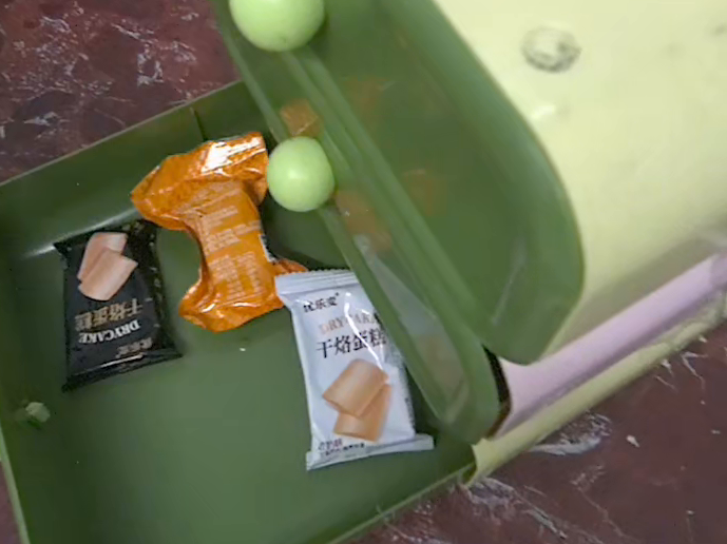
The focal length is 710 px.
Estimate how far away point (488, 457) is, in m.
0.26
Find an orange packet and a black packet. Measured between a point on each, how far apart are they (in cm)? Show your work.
Orange packet: pixel (199, 193), depth ≈ 34.4 cm
Black packet: pixel (115, 330), depth ≈ 32.4 cm
Offset across the image ≈ 6.9 cm
Depth offset = 34.4 − 32.4 = 2.0 cm
Straight-line distance = √(offset across the image² + depth offset²) = √(6.9² + 2.0²) = 7.2 cm
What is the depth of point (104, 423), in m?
0.32
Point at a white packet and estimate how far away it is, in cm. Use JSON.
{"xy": [361, 409], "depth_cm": 30.3}
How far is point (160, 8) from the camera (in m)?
0.43
